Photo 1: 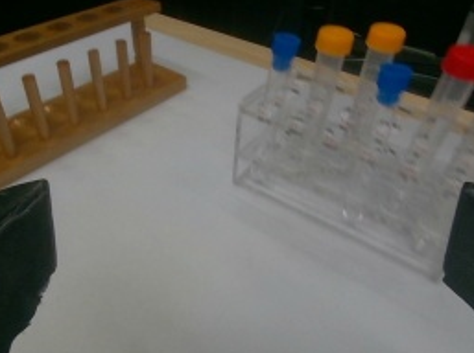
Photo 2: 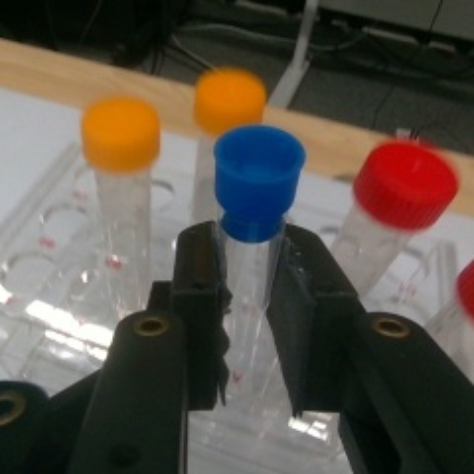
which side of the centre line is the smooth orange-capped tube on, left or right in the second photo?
Left
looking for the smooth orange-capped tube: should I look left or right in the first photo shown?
Right
